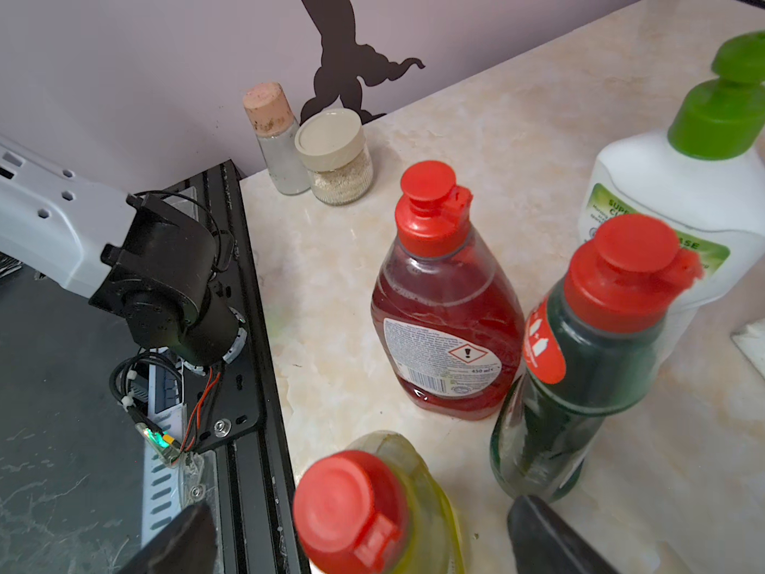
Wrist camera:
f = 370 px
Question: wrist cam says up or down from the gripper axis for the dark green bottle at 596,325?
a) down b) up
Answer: b

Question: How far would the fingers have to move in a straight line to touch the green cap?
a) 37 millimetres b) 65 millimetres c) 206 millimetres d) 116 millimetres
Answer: c

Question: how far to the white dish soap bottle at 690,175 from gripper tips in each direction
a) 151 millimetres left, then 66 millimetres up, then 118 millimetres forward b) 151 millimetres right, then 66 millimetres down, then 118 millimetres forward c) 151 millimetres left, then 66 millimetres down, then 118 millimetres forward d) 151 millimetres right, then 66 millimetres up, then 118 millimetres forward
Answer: d

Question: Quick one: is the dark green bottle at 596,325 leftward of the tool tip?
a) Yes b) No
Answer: b

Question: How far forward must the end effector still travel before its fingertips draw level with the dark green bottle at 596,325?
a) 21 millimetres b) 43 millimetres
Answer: b

